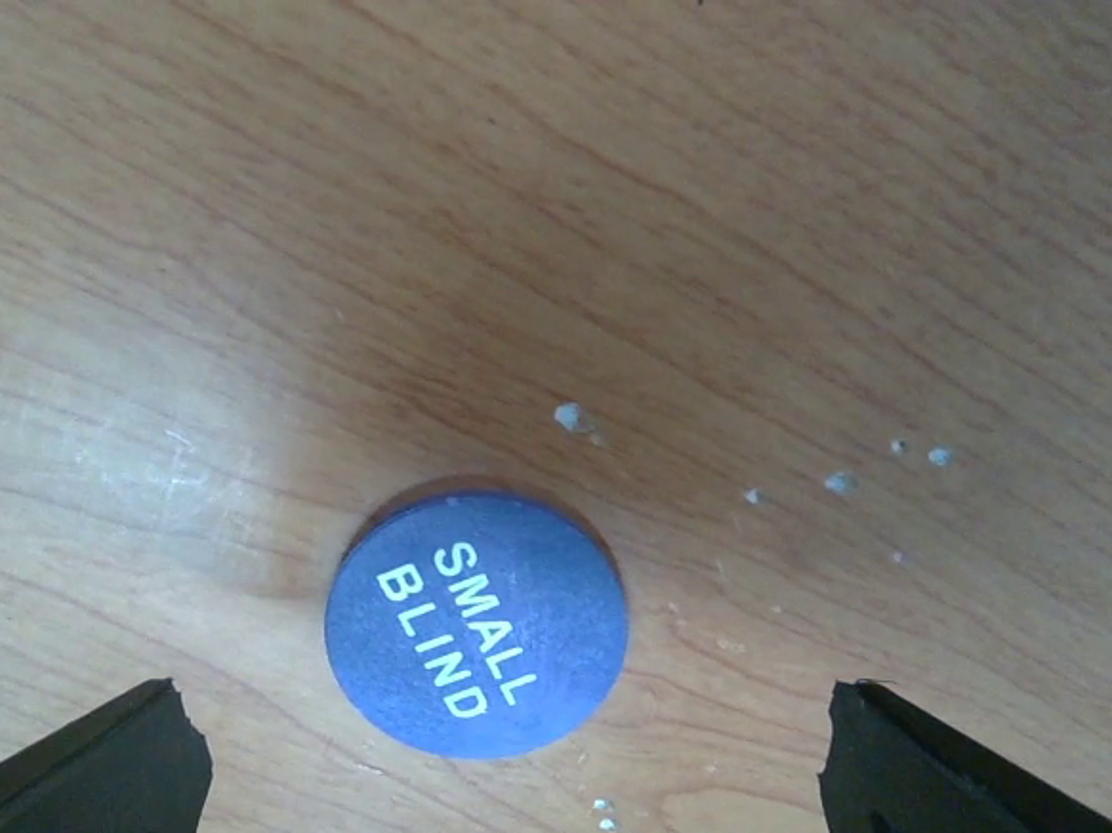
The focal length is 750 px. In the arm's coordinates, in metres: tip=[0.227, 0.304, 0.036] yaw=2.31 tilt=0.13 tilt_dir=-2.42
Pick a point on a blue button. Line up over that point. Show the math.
Blue button: at (477, 620)
Where the gripper would land: (511, 632)
Offset right in the picture ≈ -0.005 m
Offset up in the picture ≈ 0.002 m
Picture right, in the arm's axes = (cos(yaw), sin(yaw)) = (cos(2.31), sin(2.31)) = (-0.674, 0.739)
Picture up, in the arm's axes = (-sin(yaw), cos(yaw)) = (-0.739, -0.674)
Move = offset right × picture right + offset up × picture up = -0.005 × (-0.674, 0.739) + 0.002 × (-0.739, -0.674) = (0.002, -0.005) m
Goal = tip + move = (0.227, 0.304) + (0.002, -0.005) = (0.229, 0.299) m
Distance to move = √(0.002² + (-0.005)²) = 0.005 m
Lined up before moving (within 0.02 m)? 0.005 < 0.02, so yes
